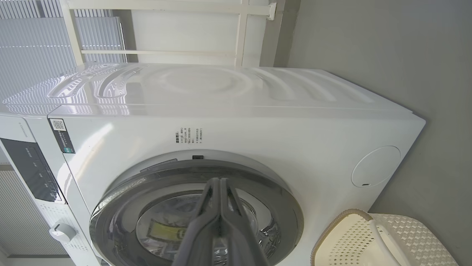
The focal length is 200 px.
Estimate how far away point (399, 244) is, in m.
0.30
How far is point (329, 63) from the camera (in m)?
0.67
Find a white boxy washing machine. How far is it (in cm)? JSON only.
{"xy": [118, 135], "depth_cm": 33.7}
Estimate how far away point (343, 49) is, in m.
0.60
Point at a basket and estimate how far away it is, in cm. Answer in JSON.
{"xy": [359, 264], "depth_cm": 52.6}
